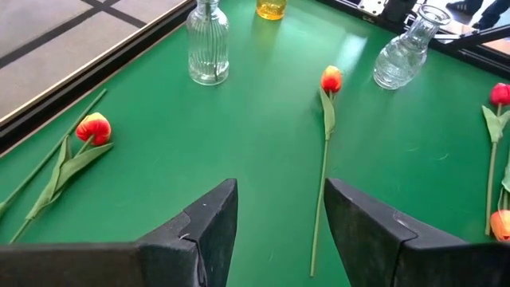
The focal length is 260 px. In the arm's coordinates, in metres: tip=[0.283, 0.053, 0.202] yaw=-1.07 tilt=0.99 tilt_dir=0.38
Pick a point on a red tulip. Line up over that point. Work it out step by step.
Red tulip: pixel (94, 127)
Spot straight below the gripper: (234, 276)
Gap right in the image ≈ -0.182 m
Gap up in the image ≈ 0.153 m
Image right, in the arm's axes = (cos(yaw), sin(yaw)) = (cos(-1.07), sin(-1.07)) = (0.480, -0.877)
Image up, in the arm's axes = (-sin(yaw), cos(yaw)) = (0.877, 0.480)
Move = gap right * image right + gap up * image up = -0.182 * (0.480, -0.877) + 0.153 * (0.877, 0.480) = (0.047, 0.233) m
Goal = tip + move = (0.283, 0.053) + (0.047, 0.233) = (0.330, 0.286) m
Distance to move = sqrt(0.047^2 + 0.233^2) = 0.238 m
Lined up already (within 0.02 m)? 0.238 >= 0.02, so no
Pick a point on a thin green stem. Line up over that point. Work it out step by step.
Thin green stem: pixel (8, 202)
Spot straight below the gripper: (234, 276)
Gap right in the image ≈ -0.248 m
Gap up in the image ≈ 0.065 m
Image right, in the arm's axes = (cos(yaw), sin(yaw)) = (cos(-1.07), sin(-1.07)) = (0.480, -0.877)
Image up, in the arm's axes = (-sin(yaw), cos(yaw)) = (0.877, 0.480)
Move = gap right * image right + gap up * image up = -0.248 * (0.480, -0.877) + 0.065 * (0.877, 0.480) = (-0.062, 0.249) m
Goal = tip + move = (0.283, 0.053) + (-0.062, 0.249) = (0.221, 0.302) m
Distance to move = sqrt((-0.062)^2 + 0.249^2) = 0.257 m
Lined up already (within 0.02 m)? 0.257 >= 0.02, so no
